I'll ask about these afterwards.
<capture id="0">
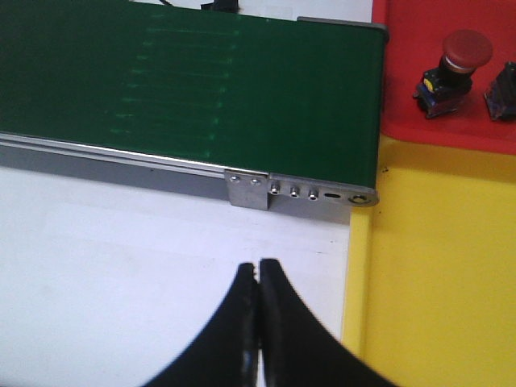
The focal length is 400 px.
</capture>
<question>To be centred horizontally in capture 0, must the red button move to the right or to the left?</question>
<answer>left</answer>
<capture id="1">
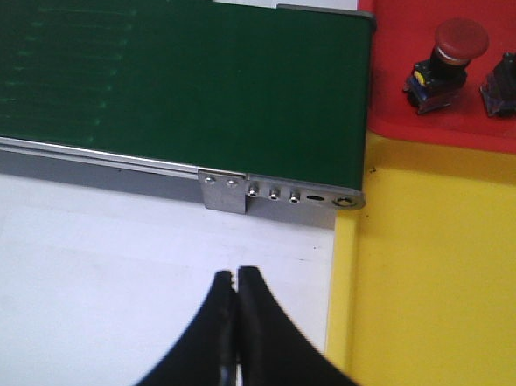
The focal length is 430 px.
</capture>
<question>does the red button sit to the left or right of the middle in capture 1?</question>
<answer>right</answer>
